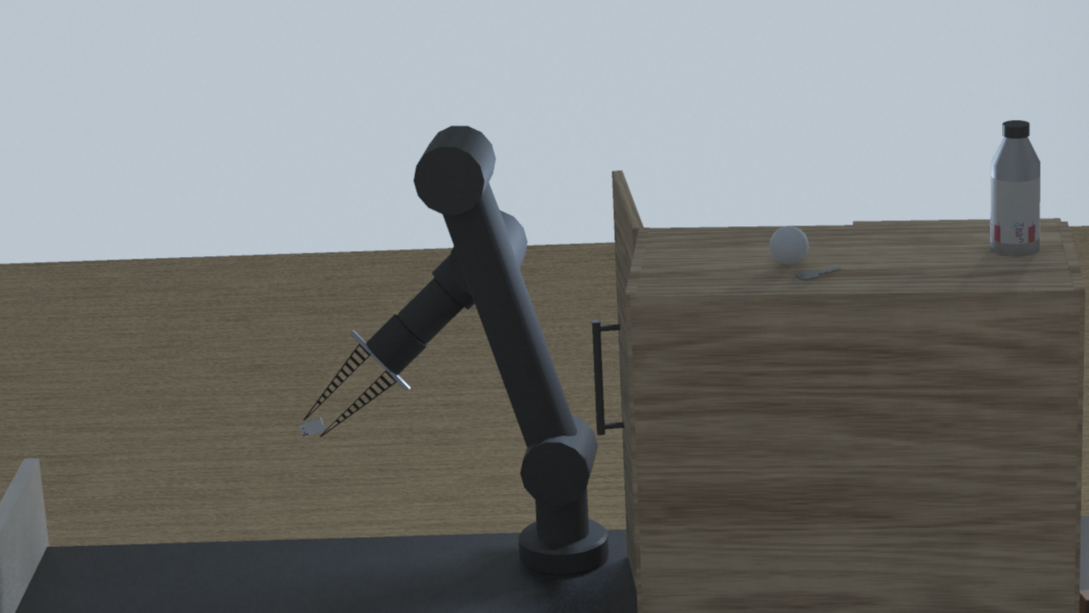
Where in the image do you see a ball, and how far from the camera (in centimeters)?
(789, 245), 303.1 centimeters

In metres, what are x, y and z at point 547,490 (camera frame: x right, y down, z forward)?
(0.004, 0.237, 3.532)

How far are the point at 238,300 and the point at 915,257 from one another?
4595 mm

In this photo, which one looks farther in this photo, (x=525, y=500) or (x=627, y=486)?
(x=525, y=500)

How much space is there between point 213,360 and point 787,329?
4.223m

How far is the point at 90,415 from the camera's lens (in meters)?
6.727

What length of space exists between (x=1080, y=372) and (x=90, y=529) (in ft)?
11.505

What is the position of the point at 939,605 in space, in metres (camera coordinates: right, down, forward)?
(0.441, 0.334, 3.069)

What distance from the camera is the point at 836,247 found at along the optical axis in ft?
10.191

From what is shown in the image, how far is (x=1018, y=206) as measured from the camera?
3025mm

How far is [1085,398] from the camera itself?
6519 millimetres

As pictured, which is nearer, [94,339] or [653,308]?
[653,308]

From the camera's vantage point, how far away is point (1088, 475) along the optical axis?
19.978ft

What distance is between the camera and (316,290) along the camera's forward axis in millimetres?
7533

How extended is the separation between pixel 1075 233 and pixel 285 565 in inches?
176.46

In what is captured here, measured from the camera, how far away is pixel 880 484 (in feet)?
9.932

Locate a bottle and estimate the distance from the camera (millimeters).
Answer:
[1015, 193], 3020 millimeters

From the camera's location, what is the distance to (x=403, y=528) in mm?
5995

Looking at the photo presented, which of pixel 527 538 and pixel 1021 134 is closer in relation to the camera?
pixel 1021 134
